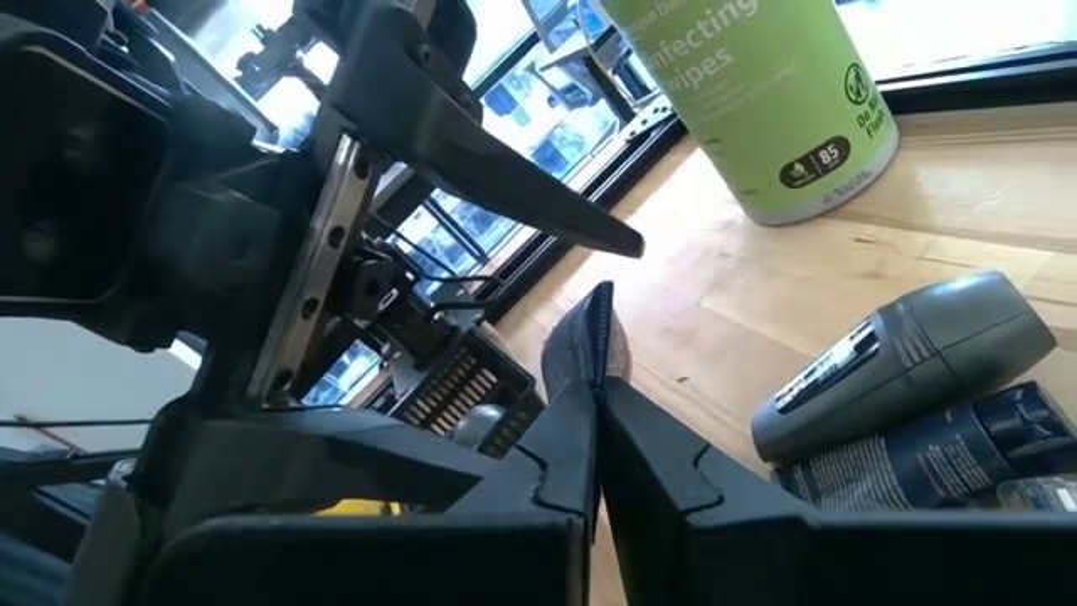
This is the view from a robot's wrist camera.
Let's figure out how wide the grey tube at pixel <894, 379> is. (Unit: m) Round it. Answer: roughly 0.04 meters
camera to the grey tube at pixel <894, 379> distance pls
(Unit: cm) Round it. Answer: roughly 19 centimeters
